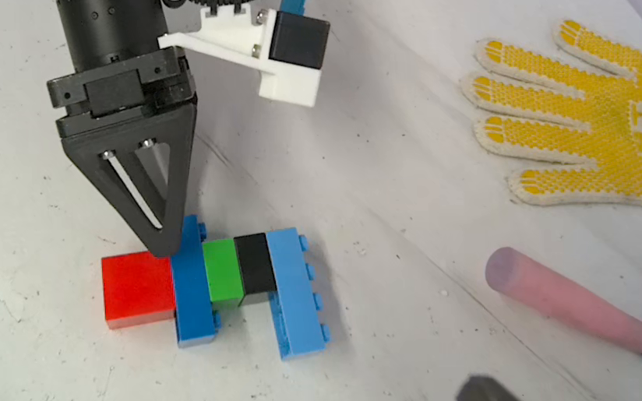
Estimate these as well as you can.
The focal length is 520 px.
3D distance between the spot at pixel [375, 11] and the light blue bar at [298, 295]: 243 mm
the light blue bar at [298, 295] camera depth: 310 mm
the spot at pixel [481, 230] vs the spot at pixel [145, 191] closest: the spot at pixel [145, 191]
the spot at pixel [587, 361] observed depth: 378 mm
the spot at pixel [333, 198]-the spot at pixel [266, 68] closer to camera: the spot at pixel [266, 68]
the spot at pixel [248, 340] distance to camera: 325 mm
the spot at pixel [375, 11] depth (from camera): 441 mm
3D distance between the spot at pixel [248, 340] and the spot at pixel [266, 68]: 151 mm
